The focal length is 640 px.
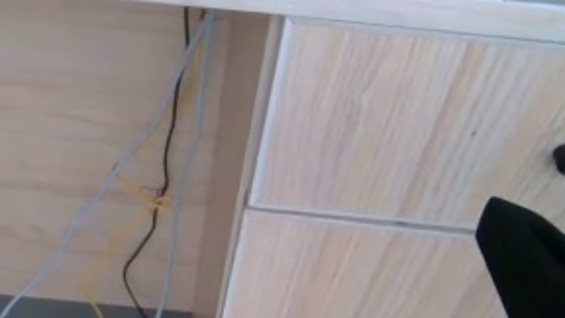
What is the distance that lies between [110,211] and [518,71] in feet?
3.017

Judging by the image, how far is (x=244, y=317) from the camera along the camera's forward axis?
0.455 metres

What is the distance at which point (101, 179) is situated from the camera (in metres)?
1.086

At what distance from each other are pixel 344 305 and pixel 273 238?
0.085m

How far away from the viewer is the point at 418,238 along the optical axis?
0.400 meters

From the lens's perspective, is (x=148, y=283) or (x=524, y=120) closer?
(x=524, y=120)

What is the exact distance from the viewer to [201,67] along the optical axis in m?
0.942

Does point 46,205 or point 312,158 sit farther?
point 46,205

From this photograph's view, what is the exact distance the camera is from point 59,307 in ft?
4.199

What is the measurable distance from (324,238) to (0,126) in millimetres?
782

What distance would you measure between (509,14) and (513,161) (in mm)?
87

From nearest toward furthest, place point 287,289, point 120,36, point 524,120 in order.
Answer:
point 524,120 < point 287,289 < point 120,36

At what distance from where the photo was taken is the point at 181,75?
3.099 feet

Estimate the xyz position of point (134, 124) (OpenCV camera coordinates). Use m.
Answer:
(-0.230, -0.052, 1.014)

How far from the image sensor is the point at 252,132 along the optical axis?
0.348 m

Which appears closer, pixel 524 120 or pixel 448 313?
pixel 524 120

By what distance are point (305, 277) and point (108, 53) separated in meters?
0.614

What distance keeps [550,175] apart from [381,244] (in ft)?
0.316

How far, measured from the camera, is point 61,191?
1104mm

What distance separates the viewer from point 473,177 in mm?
367

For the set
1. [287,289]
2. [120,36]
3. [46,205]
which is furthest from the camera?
[46,205]

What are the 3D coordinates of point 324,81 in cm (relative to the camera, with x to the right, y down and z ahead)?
(1.9, -3.5, 32.1)

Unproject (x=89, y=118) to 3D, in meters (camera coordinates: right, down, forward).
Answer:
(-0.299, -0.062, 1.006)
